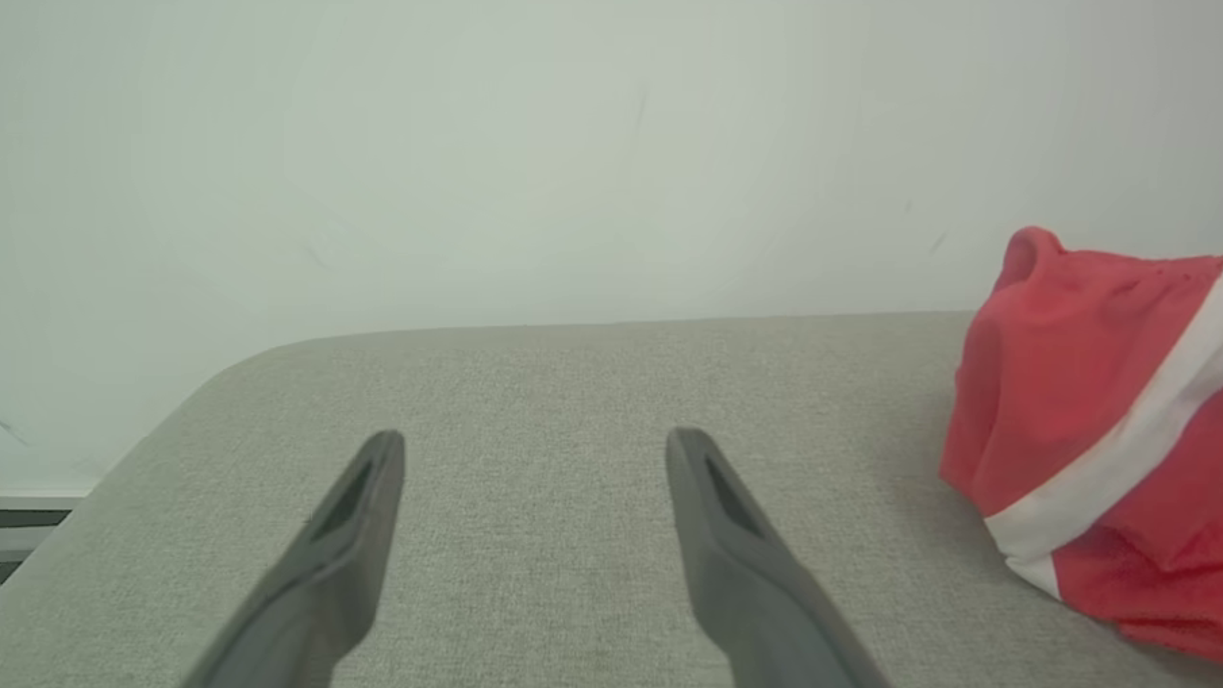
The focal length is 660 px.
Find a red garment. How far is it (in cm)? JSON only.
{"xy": [1166, 460], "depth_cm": 20.6}
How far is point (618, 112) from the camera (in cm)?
55.9
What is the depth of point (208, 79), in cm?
57.3
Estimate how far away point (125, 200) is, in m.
0.64
